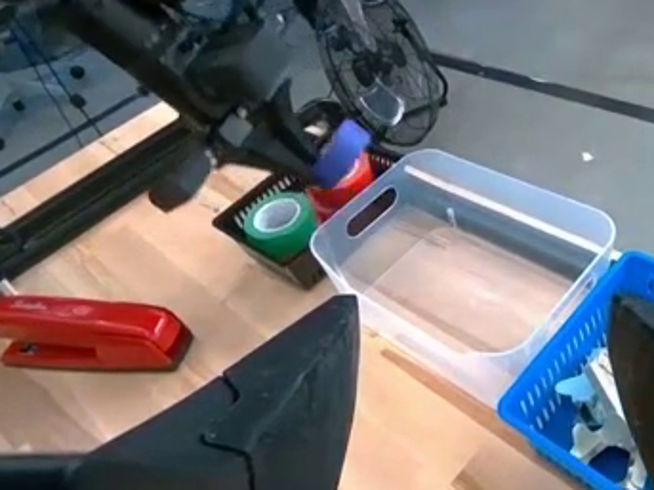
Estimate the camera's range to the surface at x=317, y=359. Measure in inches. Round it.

3 inches

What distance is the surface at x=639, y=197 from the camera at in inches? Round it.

65 inches

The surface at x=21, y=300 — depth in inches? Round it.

23 inches

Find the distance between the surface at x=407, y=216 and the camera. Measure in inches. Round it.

22 inches

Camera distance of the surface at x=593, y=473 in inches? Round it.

12 inches

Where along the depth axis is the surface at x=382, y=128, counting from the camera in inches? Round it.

75 inches

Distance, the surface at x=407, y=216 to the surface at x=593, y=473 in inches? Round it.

11 inches

